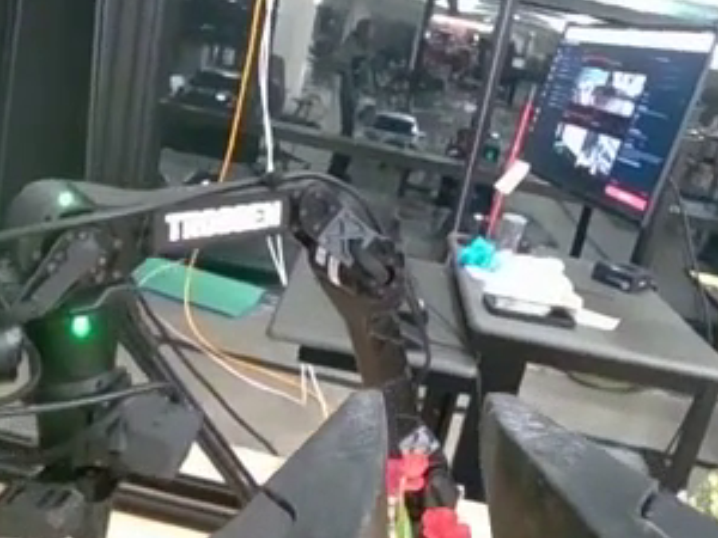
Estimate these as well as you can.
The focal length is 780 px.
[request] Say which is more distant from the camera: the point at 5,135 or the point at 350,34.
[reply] the point at 350,34
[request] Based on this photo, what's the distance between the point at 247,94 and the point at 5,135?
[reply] around 1.32m
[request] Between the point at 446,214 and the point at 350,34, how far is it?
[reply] around 0.96m
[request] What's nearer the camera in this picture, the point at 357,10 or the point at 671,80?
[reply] the point at 671,80
